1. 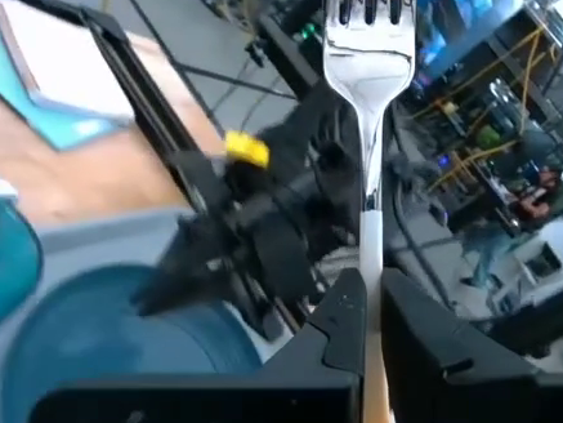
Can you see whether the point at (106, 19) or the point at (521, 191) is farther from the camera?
The point at (521, 191)
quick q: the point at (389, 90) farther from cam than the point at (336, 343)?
Yep
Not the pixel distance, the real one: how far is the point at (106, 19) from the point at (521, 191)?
~4.28 m
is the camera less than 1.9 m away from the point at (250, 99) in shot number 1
Nope
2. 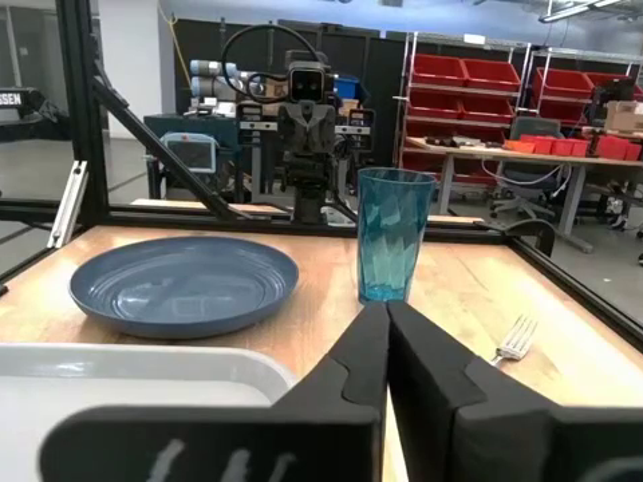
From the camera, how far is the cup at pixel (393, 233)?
~0.47 m
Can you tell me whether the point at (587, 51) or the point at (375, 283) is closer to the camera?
The point at (375, 283)
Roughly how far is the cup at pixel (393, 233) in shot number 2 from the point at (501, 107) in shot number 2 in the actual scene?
~3.64 m
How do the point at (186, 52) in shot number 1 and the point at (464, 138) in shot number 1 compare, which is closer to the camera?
The point at (186, 52) in shot number 1
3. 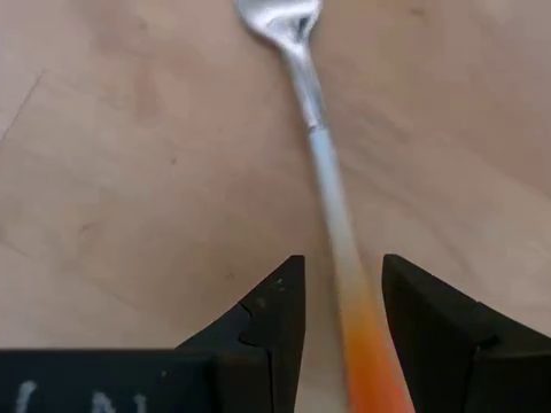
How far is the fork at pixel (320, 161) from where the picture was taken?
~0.11 m
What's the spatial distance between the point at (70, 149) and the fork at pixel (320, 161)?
~0.07 m
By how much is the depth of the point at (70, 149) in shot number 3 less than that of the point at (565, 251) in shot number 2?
3.02 m
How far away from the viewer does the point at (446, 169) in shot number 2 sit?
~3.20 m
